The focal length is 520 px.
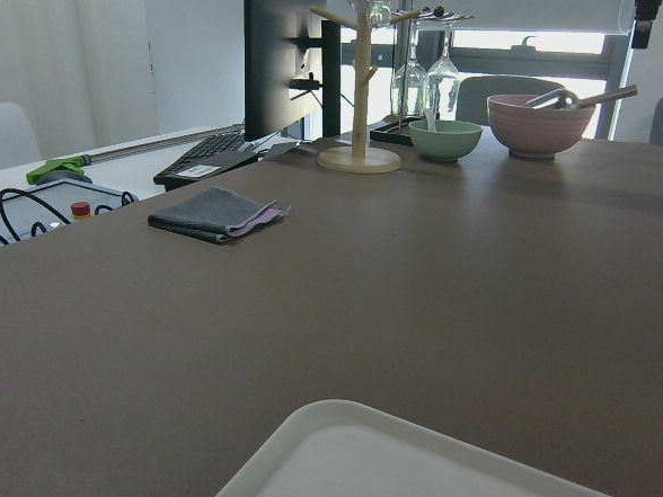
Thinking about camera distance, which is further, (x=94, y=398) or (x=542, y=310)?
(x=542, y=310)

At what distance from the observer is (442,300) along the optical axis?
1.576ft

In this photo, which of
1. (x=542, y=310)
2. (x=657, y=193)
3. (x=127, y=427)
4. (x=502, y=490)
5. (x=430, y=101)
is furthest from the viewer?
(x=430, y=101)

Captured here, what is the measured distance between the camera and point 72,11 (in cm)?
226.1

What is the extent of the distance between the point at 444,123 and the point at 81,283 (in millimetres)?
762

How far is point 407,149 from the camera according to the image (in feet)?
3.451

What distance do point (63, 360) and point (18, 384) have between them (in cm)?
3.5

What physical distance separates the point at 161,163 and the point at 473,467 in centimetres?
117.9

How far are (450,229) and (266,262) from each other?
0.782ft

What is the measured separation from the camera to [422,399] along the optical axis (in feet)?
1.155

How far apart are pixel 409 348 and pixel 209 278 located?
0.697 feet

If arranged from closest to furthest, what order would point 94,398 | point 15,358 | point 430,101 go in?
point 94,398, point 15,358, point 430,101

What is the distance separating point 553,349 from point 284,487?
0.242 m

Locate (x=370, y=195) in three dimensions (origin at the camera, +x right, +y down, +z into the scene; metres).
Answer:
(0.057, -0.077, 0.766)

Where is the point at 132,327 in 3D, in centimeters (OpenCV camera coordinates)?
(-16.3, 6.5, 42.7)

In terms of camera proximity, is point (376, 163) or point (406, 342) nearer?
point (406, 342)

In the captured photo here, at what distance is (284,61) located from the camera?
41.11 inches

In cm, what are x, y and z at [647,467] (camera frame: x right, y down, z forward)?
(18.3, 12.6, 30.1)

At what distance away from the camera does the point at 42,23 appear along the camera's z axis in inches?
90.17

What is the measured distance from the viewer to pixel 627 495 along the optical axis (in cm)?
28.2

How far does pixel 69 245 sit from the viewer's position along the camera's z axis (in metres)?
0.579

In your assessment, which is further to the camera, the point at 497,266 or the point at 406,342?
the point at 497,266

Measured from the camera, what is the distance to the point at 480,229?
649 millimetres
